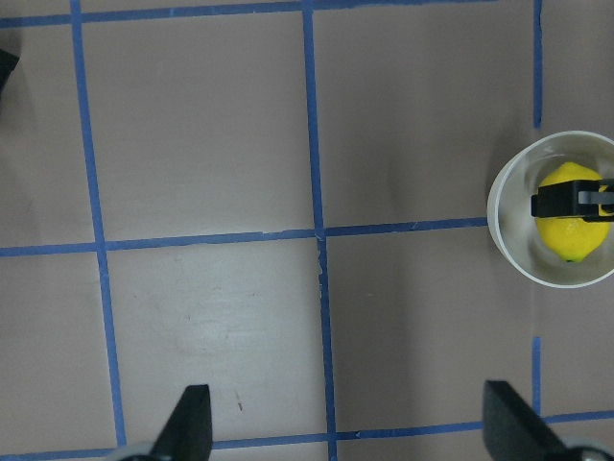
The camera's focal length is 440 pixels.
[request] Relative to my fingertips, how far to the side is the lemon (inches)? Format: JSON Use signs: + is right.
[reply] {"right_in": 9.5}
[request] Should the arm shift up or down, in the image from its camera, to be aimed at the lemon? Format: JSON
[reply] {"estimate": "up"}
